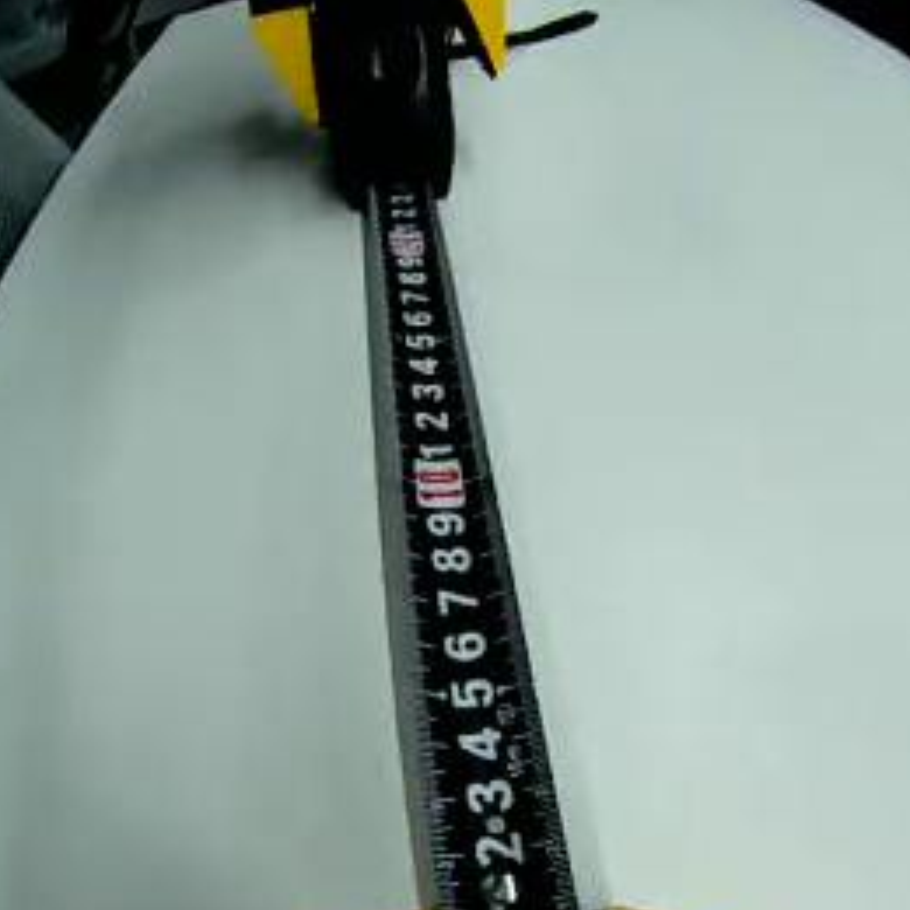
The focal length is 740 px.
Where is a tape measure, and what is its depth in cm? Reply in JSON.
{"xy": [481, 771], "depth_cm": 12.9}
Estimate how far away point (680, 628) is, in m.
0.158
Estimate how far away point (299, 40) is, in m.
0.202
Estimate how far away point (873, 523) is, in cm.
16.9
